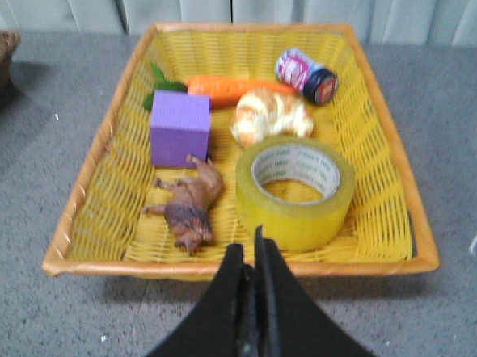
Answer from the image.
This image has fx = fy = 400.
Operator: On which side, left or right, of the fingers is the purple box at <179, 122>? Tell me briefly.
Robot: Left, that's it.
Operator: Which way is the yellow basket at <104, 237> from the gripper, left or right? Tell me briefly.
Robot: Easy: left.
Operator: Along the tool's pointing axis, how far past the tip is the purple box at <179, 122>? Tell me briefly.
Robot: 29.8 cm or so.
Operator: How far laterally do the gripper fingers have to travel to be aligned with the tape at <300, 225>? Tell me briefly.
Robot: About 4.2 cm to the right.
Operator: Before grasping the small jar at <298, 71>, what lateral and vertical alignment move is needed? Tell me briefly.
Robot: 6.2 cm to the right and 0.3 cm up, roughly.
